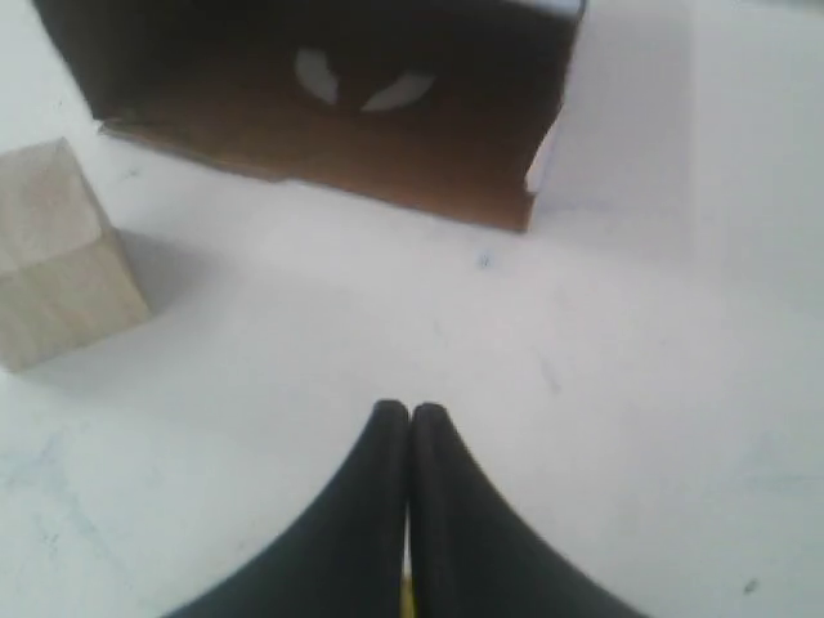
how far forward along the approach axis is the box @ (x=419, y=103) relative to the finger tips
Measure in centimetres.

27.7cm.

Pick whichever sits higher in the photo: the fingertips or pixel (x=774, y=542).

The fingertips.

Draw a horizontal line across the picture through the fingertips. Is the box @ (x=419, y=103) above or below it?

Above.

